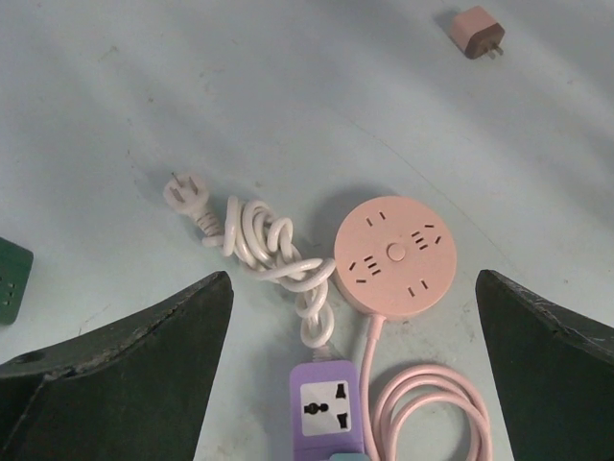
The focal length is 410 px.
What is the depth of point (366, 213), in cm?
34.1
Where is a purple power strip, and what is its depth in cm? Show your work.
Location: (325, 398)
Edges: (292, 412), (360, 409)
Size in the image = √((360 − 292)² + (412 − 409)²) = 68 px
Actual size ≈ 4.7 cm
Distance = focal length × actual size ÷ size in the image = 410 × 4.7 ÷ 68 = 28.3 cm
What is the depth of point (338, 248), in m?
0.328
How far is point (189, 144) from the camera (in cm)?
37.5
